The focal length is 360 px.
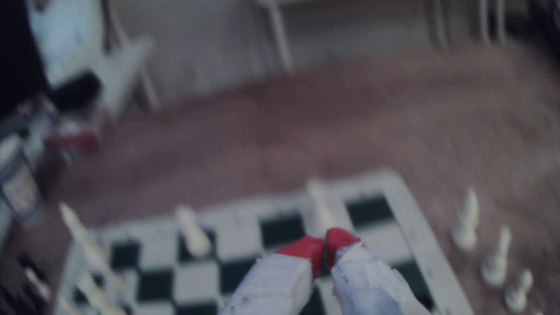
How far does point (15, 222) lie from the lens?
306mm
